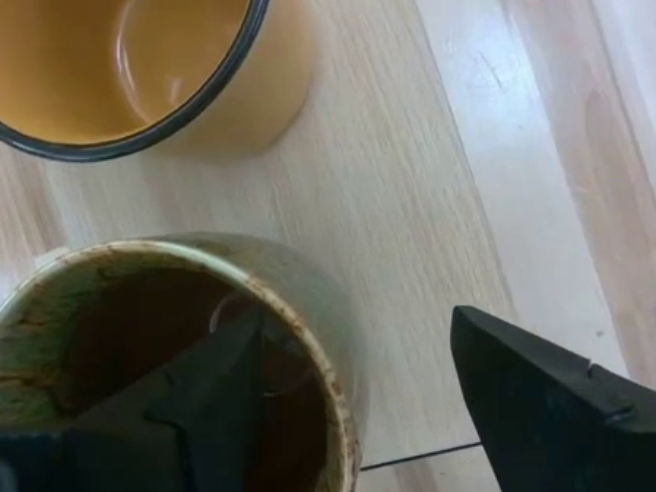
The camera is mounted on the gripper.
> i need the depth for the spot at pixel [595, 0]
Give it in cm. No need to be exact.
23 cm
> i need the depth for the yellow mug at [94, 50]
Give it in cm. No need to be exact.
20 cm
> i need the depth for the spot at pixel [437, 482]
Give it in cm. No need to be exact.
26 cm
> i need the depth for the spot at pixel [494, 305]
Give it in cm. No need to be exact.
21 cm
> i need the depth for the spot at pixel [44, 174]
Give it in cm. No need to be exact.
28 cm
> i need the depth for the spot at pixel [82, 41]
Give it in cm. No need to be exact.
20 cm
